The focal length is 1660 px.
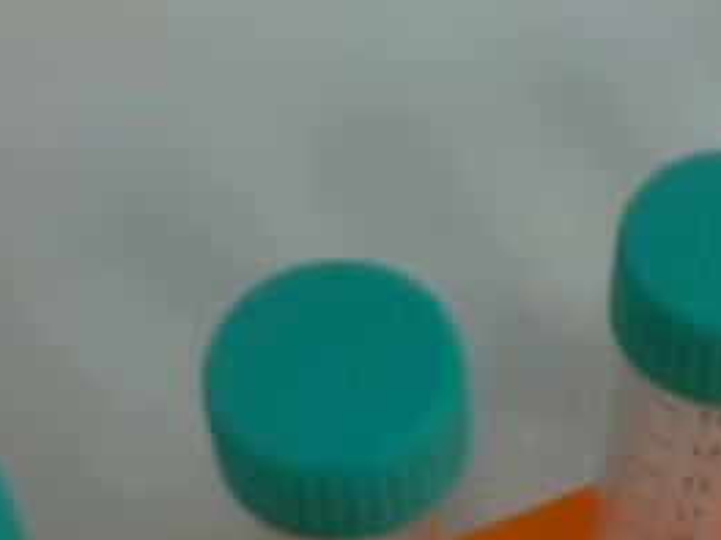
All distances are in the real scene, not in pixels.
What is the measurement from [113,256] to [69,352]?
0.019 m

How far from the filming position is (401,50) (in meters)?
0.298

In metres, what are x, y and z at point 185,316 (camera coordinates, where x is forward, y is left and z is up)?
(0.264, 0.027, -0.007)

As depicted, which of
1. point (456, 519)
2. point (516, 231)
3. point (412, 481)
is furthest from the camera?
point (516, 231)

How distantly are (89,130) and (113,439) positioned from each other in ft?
0.201

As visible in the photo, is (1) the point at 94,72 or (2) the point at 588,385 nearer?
(2) the point at 588,385

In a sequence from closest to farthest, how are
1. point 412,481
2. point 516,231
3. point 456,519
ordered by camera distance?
point 412,481, point 456,519, point 516,231

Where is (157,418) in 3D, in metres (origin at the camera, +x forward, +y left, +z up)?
(0.254, 0.030, -0.022)

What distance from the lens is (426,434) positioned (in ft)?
0.414

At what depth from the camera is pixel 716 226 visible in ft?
0.437

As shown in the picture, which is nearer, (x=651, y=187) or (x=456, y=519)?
(x=651, y=187)

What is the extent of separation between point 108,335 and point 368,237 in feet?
0.145

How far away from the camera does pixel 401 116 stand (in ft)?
0.946

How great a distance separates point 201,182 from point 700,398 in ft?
0.516

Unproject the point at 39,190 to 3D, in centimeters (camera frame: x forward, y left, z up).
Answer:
(28.0, 5.2, 1.3)

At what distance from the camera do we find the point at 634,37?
298mm

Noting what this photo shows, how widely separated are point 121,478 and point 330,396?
0.126m

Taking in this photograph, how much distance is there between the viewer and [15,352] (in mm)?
261

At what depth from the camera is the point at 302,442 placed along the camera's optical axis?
0.413ft

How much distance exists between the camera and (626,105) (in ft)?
0.947

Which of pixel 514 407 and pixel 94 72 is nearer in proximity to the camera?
pixel 514 407

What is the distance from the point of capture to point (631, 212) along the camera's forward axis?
5.32 inches
